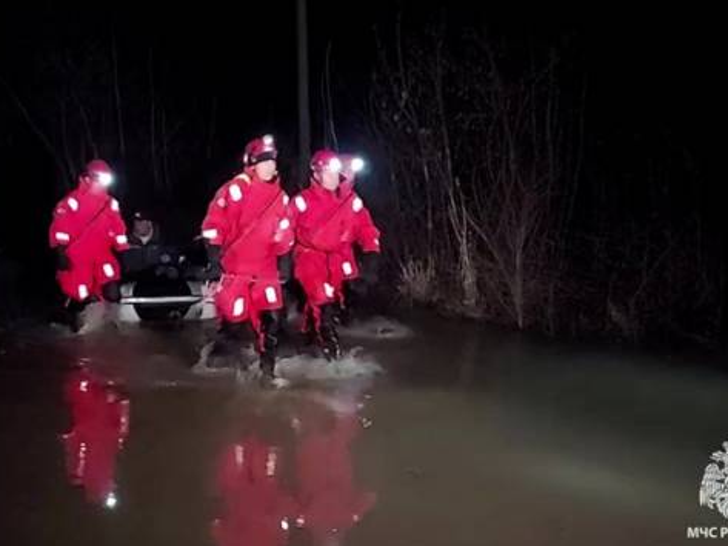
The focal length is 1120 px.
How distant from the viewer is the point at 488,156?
1278cm

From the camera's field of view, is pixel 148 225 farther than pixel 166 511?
Yes

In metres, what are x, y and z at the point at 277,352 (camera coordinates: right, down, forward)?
(-0.79, 0.74, 10.27)

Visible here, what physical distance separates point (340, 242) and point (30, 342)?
3391mm

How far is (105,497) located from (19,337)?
5.37m

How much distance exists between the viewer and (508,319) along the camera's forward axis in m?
12.2

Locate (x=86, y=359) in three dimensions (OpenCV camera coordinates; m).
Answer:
(-2.55, 0.79, 10.19)

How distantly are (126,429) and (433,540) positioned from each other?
2830 mm

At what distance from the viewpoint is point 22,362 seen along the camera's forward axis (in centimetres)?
1005

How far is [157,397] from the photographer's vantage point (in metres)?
8.68

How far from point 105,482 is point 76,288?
4.80 meters

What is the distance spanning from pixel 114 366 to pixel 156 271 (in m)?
2.04

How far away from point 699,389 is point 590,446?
6.50ft

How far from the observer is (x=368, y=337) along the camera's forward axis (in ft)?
37.2

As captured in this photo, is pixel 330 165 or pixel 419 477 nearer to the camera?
pixel 419 477

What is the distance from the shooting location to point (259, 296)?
28.8 feet

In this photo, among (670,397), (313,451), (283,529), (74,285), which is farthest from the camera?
(74,285)

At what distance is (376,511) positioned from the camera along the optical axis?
20.2 ft

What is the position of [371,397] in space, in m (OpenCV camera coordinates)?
(0.06, 0.97, 8.74)

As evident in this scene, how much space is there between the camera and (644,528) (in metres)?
6.02

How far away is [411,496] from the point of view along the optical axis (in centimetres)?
643

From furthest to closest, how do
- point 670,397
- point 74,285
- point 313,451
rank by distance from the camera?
point 74,285, point 670,397, point 313,451

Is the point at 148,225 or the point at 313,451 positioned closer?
the point at 313,451
